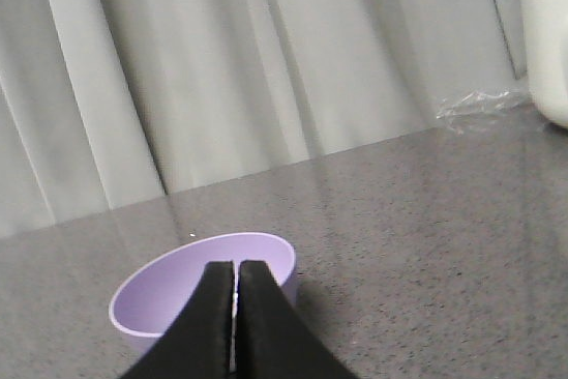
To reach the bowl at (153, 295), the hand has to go left.
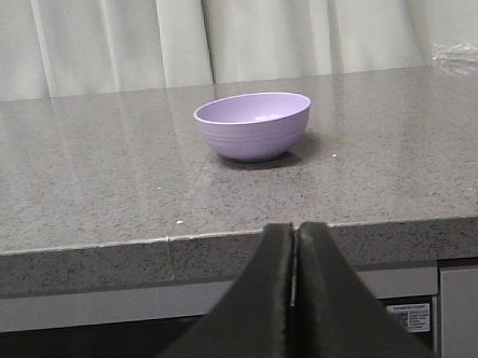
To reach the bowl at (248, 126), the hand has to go left.
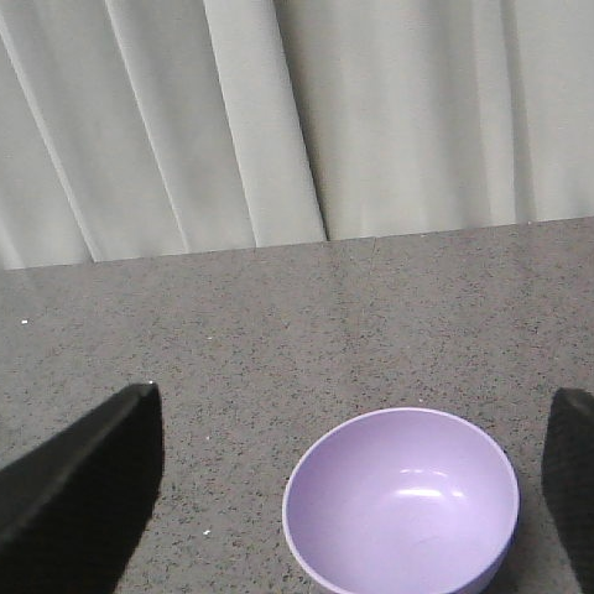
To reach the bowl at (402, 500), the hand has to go right.
